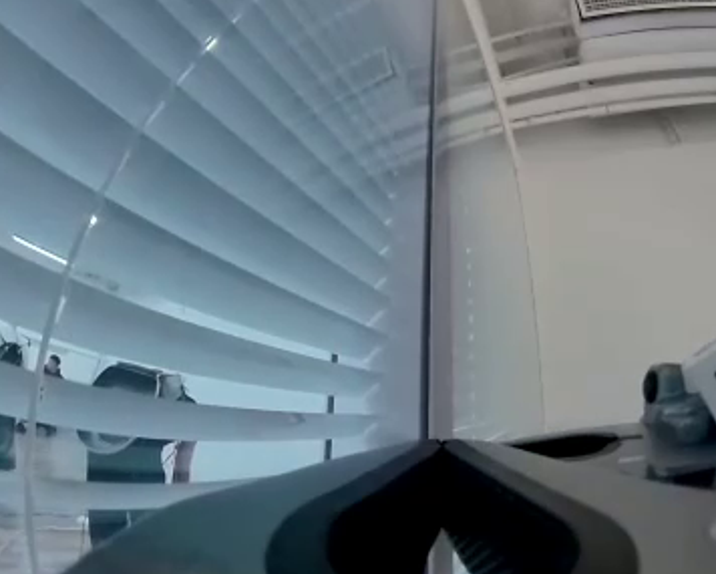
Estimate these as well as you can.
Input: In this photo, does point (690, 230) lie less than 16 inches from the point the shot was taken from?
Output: nope
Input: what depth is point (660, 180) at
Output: 47.9 inches.
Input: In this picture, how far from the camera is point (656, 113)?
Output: 52.5 inches.
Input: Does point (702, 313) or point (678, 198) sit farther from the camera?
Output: Point (678, 198) is further away.
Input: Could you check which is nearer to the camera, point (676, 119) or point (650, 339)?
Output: Point (650, 339) is nearer.
